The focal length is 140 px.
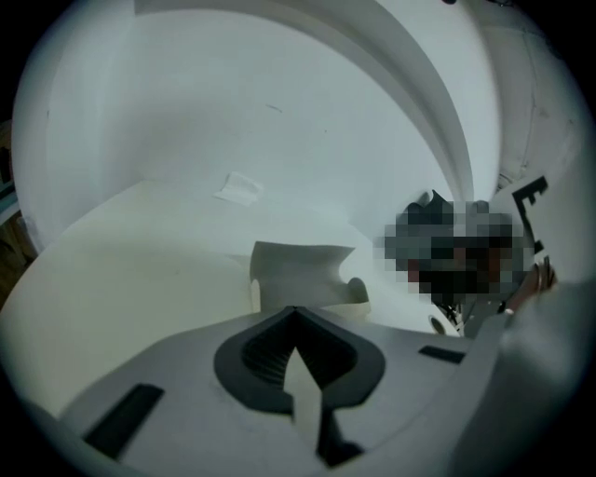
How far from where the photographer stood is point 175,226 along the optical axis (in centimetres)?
20.2

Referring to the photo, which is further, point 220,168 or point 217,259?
point 220,168

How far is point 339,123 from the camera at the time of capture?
0.377m

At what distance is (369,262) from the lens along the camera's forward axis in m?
0.363

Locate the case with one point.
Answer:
[303,275]

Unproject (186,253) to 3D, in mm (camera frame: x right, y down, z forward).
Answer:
(-161, 23, 171)

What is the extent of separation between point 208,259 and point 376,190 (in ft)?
2.224

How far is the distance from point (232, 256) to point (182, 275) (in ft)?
0.255

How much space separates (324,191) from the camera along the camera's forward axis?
504 millimetres

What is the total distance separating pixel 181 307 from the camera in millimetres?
114

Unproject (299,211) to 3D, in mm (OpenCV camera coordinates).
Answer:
(3, -89, 474)

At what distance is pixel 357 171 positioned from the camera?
0.498 meters

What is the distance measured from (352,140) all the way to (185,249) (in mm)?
566

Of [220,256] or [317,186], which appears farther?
[317,186]

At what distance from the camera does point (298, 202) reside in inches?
19.63

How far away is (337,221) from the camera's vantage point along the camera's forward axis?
1.832 ft

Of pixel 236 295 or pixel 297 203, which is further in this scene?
pixel 297 203

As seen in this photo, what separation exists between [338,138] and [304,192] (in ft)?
0.726
